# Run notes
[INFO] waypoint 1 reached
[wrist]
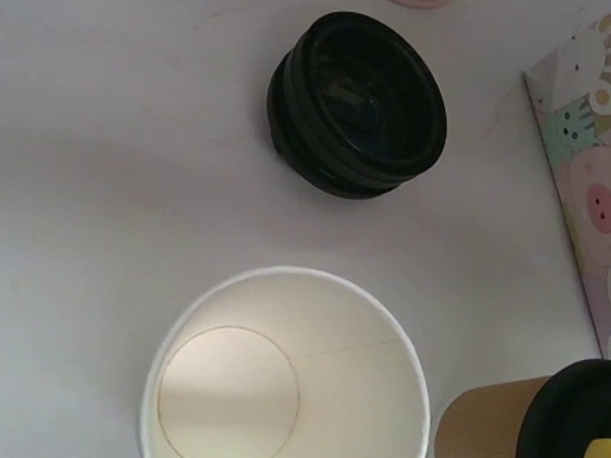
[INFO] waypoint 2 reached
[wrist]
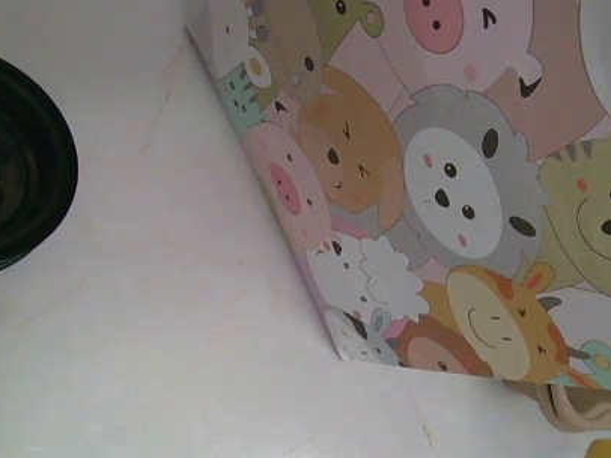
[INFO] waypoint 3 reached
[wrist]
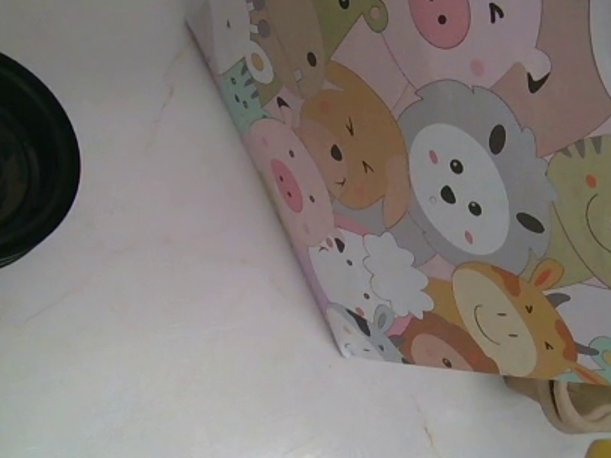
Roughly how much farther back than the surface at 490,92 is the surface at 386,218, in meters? 0.064 m
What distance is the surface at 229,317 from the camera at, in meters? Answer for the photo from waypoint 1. 0.248 m
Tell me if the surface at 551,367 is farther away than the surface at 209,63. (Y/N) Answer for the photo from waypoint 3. N
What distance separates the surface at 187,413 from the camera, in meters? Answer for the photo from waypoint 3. 0.292 m
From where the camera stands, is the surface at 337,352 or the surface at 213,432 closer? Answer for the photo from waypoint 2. The surface at 213,432
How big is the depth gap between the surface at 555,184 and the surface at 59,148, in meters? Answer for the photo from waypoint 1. 0.096 m
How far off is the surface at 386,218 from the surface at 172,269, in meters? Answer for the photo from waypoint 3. 0.113 m
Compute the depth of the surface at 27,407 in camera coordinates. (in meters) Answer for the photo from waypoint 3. 0.253 m
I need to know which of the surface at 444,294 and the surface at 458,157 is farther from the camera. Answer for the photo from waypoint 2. The surface at 444,294
